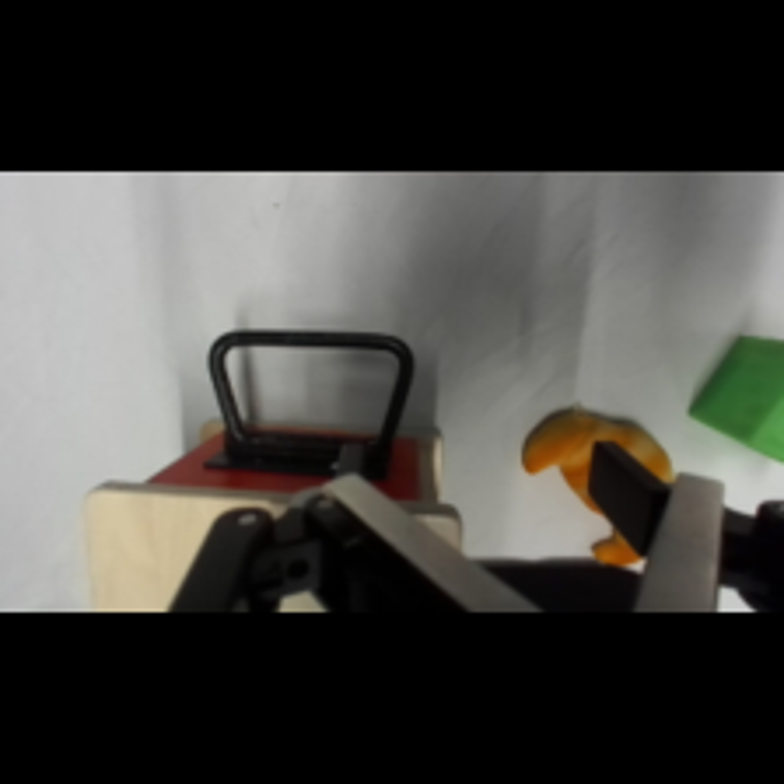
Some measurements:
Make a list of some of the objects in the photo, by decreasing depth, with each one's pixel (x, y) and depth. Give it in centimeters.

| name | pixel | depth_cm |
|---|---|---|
| orange toy | [568, 439] | 25.2 |
| green block | [743, 400] | 22.8 |

